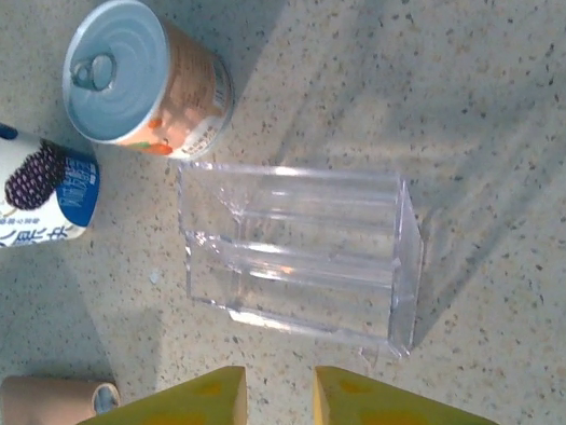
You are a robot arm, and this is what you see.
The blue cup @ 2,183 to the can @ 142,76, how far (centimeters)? Roughly 10.4 cm.
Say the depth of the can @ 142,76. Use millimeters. Roughly 214 mm.
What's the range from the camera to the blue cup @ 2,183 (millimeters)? Roughly 233 mm.
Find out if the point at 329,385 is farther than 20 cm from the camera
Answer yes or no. No.
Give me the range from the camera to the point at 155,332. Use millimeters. Roughly 275 mm.
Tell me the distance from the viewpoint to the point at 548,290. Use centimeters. Roughly 18.4 cm.
